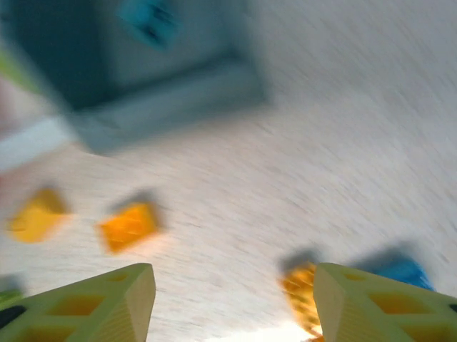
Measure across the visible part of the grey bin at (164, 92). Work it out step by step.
Physical span ≈ 15.2 cm
Edge pixels: (30, 76), (263, 76)
Apparent span = 263 − 30 = 233 px
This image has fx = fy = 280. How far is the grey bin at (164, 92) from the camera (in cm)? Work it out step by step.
Depth = focal length × physical span / apparent span = 280 × 15.2 / 233 = 18.3 cm
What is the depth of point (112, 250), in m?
0.245
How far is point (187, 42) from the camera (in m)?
0.262
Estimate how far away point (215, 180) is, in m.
0.249
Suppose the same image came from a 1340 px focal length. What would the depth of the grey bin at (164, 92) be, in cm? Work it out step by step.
Depth = focal length × physical span / apparent span = 1340 × 15.2 / 233 = 87.4 cm
